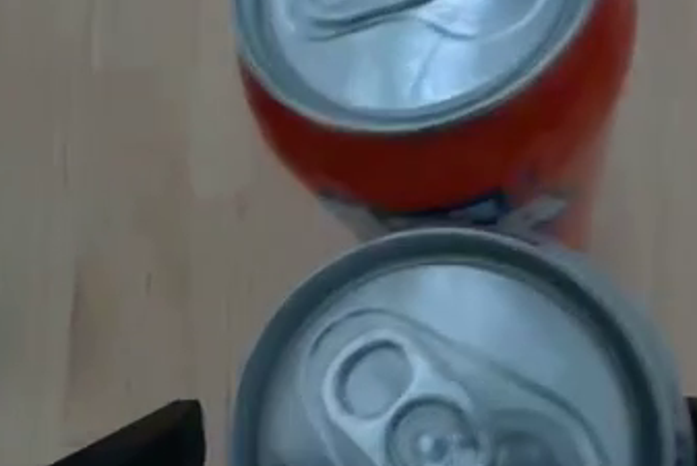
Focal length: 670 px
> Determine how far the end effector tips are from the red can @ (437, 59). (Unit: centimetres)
Roughly 5.6 centimetres
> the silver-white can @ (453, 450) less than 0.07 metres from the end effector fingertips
Yes
